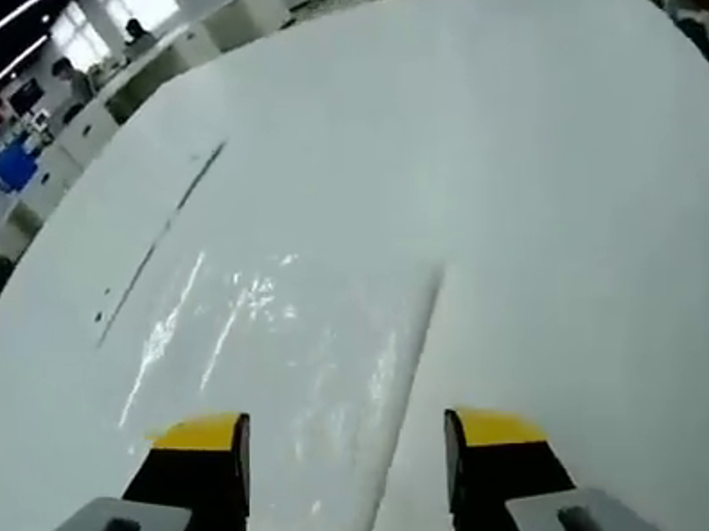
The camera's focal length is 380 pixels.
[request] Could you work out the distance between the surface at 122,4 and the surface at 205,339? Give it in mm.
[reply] The surface at 122,4 and the surface at 205,339 are 4792 millimetres apart.
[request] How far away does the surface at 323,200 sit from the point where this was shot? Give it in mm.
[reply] The depth of the surface at 323,200 is 219 millimetres.
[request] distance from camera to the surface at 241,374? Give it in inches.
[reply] From the lens, the surface at 241,374 is about 7.4 inches away.
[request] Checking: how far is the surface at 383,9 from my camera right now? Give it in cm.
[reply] The distance between the lens and the surface at 383,9 is 31.1 centimetres.
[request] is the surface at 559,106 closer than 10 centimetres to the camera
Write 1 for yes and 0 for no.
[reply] 0
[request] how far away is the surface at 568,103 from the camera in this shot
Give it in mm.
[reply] Measured from the camera, the surface at 568,103 is 179 millimetres away.
